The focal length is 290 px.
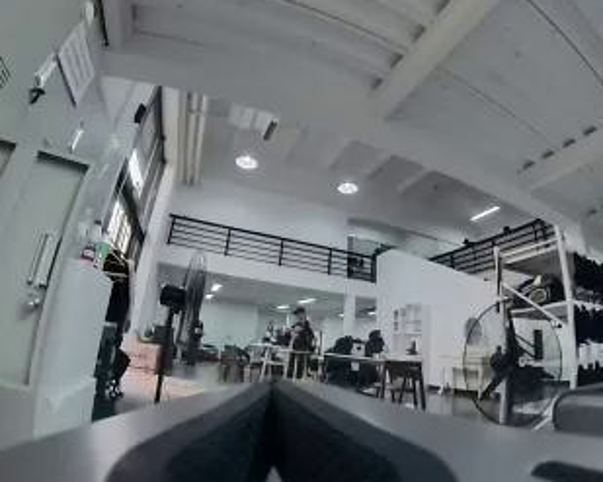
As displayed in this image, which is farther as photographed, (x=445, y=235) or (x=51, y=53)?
(x=445, y=235)

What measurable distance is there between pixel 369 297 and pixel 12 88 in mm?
5308

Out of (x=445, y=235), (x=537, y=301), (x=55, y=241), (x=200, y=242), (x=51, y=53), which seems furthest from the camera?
(x=445, y=235)

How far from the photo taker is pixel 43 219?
0.40m

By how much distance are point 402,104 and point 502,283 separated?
1652mm

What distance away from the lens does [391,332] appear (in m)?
4.86

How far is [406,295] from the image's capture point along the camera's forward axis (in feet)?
16.55

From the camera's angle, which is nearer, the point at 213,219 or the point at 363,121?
the point at 363,121

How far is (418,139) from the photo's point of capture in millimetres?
2227

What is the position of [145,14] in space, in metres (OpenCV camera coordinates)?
(-0.954, -1.454, 1.448)

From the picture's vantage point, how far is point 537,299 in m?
2.01

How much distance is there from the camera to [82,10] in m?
0.54

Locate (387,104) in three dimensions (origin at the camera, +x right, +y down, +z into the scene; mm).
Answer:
(621, -965, 1976)

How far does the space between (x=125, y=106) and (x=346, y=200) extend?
153.29 inches

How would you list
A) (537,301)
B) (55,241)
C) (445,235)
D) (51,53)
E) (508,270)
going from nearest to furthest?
1. (55,241)
2. (51,53)
3. (537,301)
4. (508,270)
5. (445,235)

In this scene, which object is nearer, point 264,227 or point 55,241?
point 55,241

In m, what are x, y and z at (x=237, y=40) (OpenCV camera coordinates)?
(-0.395, -1.323, 1.687)

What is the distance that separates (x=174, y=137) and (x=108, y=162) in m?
3.87

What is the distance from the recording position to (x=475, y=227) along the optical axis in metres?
5.42

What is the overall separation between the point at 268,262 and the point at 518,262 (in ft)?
11.96

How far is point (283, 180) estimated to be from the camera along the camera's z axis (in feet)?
16.89

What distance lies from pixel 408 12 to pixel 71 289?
2.17m

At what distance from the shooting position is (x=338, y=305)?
17.308ft
